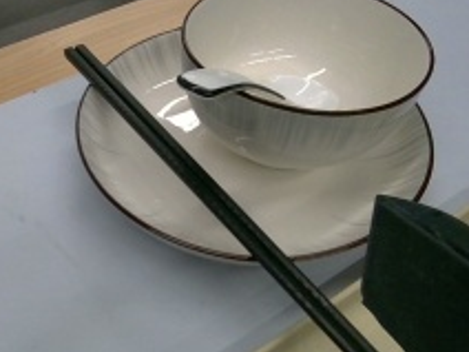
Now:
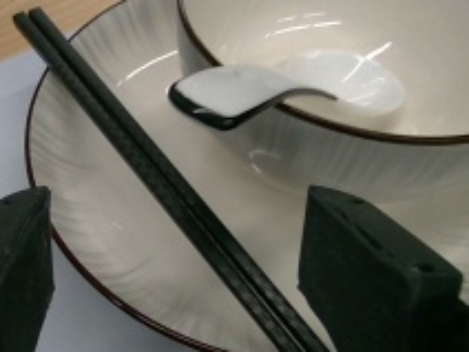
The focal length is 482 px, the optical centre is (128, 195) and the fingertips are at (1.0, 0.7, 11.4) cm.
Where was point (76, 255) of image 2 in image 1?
[116, 199]
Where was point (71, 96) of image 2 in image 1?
[107, 102]
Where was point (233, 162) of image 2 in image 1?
[225, 146]
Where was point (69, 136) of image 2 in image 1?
[104, 132]
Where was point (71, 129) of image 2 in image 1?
[105, 128]
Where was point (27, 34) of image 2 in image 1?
[74, 61]
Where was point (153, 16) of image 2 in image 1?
[163, 53]
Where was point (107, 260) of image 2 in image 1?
[136, 207]
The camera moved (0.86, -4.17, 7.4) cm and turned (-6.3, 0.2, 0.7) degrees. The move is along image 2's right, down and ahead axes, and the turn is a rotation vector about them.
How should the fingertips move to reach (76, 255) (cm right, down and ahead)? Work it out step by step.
Match in image 1: (116, 199)
Lens distortion: small
Corrected for the turn = (116, 199) rotated by (6.3, -0.2, -0.7) degrees = (114, 146)
Parallax in y = 146 − 255 = -109 px
Pixels from centre = 146 − 195 = -49 px
Depth = (focal length × move down − pixels from centre × move ahead) ÷ parallax = (482 × (-4.17) − (-49) × 7.4) ÷ (-109) = (-2009.94 − (-362.6)) ÷ (-109) = -1647.34 ÷ (-109) = 15.1 cm
Right of the camera = (x − centre x) × depth ÷ focal length = (76 − 128) × 15.1 ÷ 482 = -1.6 cm
Down from the camera = (y − centre y) × depth ÷ focal length = (255 − 195) × 15.1 ÷ 482 = 1.9 cm
From the fingertips = (right, down, depth) − fingertips = (-1.6, 1.9, 15.1) − (1.0, 0.7, 11.4) = (-2.6, 1.2, 3.7) cm
Between the fingers? no
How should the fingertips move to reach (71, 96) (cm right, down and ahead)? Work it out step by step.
Match in image 1: (107, 102)
Lens distortion: small
Corrected for the turn = (107, 102) rotated by (6.3, -0.2, -0.7) degrees = (103, 46)
Parallax in y = 46 − 96 = -50 px
Pixels from centre = 46 − 195 = -149 px
Depth = (focal length × move down − pixels from centre × move ahead) ÷ parallax = (482 × (-4.17) − (-149) × 7.4) ÷ (-50) = (-2009.94 − (-1102.6)) ÷ (-50) = -907.34 ÷ (-50) = 18.1 cm
Right of the camera = (x − centre x) × depth ÷ focal length = (71 − 128) × 18.1 ÷ 482 = -2.1 cm
Down from the camera = (y − centre y) × depth ÷ focal length = (96 − 195) × 18.1 ÷ 482 = -3.7 cm
From the fingertips = (right, down, depth) − fingertips = (-2.1, -3.7, 18.1) − (1.0, 0.7, 11.4) = (-3.1, -4.4, 6.7) cm
Between the fingers? no
